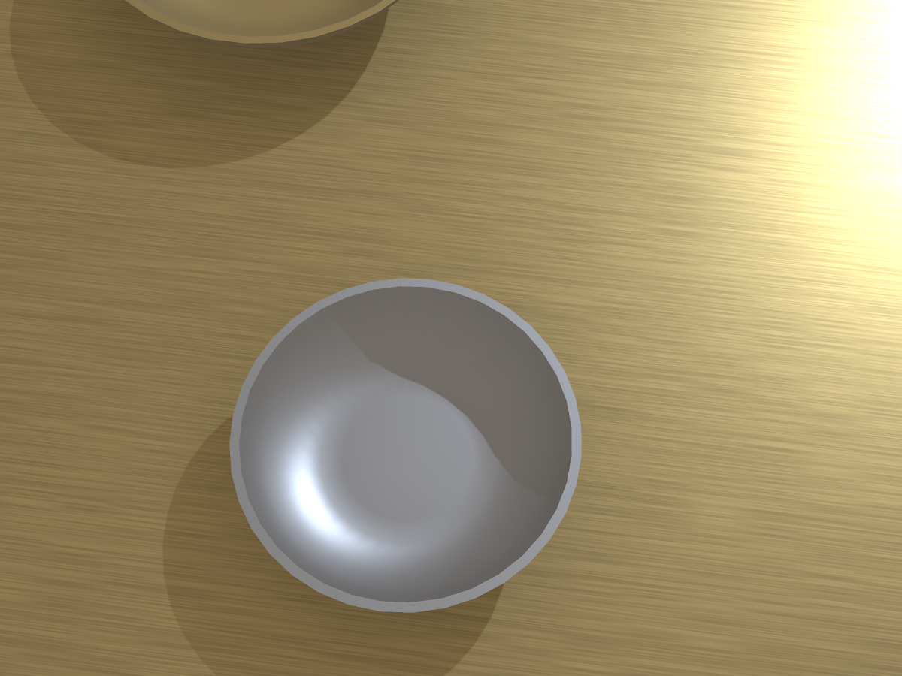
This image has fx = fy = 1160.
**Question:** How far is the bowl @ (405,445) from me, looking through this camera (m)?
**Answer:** 0.384 metres

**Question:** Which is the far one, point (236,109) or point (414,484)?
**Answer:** point (236,109)

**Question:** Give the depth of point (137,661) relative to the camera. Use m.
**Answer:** 0.359 metres

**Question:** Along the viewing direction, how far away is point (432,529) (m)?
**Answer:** 0.372 metres

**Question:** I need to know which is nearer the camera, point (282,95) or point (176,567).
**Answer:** point (176,567)

